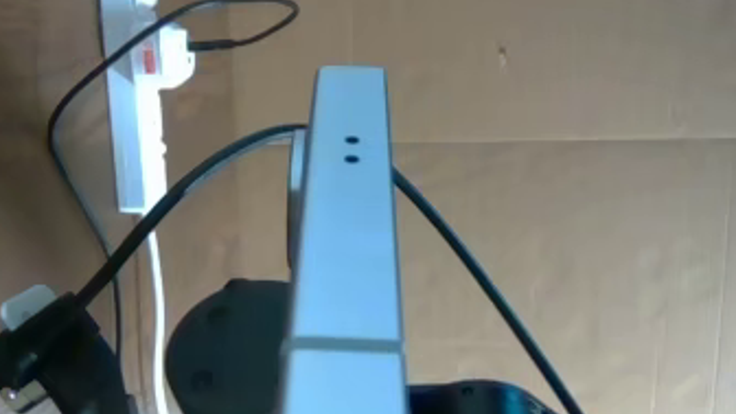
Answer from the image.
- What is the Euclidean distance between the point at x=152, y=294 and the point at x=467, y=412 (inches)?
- 17.2 inches
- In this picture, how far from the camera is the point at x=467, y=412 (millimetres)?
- 275 millimetres
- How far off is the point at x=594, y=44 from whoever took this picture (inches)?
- 36.4 inches
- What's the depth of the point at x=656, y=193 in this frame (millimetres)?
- 956 millimetres
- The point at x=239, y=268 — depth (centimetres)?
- 103.0 centimetres
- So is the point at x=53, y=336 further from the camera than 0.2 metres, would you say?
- Yes
